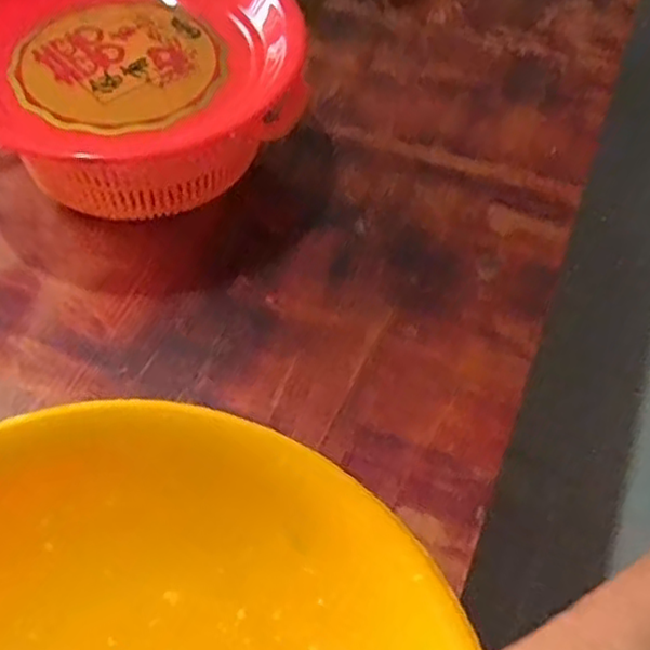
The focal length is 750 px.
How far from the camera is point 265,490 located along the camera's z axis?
31.6 cm

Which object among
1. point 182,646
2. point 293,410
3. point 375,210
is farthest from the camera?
point 375,210

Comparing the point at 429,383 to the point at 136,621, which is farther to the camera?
the point at 429,383

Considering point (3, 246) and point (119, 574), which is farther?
point (3, 246)

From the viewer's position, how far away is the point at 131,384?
470 mm

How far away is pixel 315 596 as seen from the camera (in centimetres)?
30.6

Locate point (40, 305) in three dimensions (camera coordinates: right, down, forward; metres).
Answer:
(-0.195, -0.013, 0.505)

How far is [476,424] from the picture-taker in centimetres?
46.2

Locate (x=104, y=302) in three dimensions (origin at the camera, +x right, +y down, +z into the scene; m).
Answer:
(-0.151, -0.016, 0.506)

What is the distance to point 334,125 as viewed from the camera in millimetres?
620

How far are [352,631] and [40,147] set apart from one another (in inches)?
13.69

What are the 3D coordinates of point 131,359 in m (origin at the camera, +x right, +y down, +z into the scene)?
(-0.126, 0.022, 0.481)

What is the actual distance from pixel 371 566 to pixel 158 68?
392 mm

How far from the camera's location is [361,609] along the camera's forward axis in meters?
0.302

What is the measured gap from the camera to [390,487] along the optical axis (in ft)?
1.416

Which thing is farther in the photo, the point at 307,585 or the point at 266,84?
the point at 266,84

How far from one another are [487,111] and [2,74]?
381mm

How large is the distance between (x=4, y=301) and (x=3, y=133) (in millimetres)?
113

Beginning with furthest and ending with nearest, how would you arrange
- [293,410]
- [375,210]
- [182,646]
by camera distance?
[375,210] → [293,410] → [182,646]

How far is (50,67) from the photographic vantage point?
0.535 meters

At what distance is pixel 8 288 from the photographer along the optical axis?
0.512 meters

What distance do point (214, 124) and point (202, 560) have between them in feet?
1.023

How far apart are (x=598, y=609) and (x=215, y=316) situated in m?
0.310
